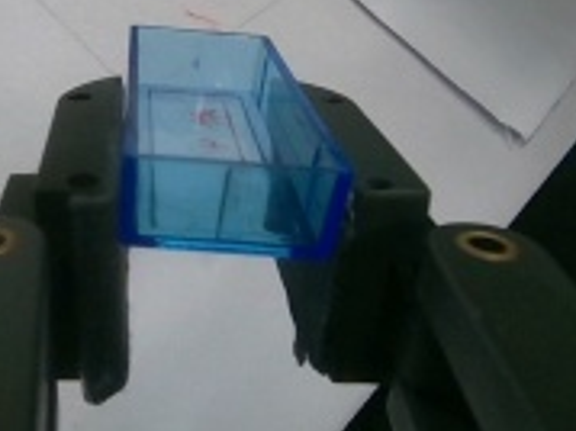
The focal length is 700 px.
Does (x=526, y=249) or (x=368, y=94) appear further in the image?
(x=368, y=94)

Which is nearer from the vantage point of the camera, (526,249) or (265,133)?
(526,249)

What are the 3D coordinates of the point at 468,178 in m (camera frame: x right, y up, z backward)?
(0.058, 0.012, -0.246)

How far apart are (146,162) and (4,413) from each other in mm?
42

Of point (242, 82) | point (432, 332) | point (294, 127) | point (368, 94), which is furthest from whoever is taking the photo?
point (368, 94)

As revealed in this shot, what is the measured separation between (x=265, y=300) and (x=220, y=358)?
2.2 centimetres

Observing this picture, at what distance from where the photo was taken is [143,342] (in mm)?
178

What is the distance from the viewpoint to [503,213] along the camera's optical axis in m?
0.24

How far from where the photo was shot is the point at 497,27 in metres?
0.28

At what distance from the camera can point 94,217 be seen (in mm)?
82

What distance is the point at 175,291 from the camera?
0.19 metres

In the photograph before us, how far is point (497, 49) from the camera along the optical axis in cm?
27.8

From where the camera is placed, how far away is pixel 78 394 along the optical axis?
0.546 ft

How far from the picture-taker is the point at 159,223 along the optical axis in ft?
0.30

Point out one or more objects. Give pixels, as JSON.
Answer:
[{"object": "clear blue stamp cap", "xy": [226, 110]}]

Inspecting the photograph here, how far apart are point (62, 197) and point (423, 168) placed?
0.565 feet

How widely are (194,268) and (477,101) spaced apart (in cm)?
12.7

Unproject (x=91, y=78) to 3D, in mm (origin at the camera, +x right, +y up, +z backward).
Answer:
(-60, 42, -207)
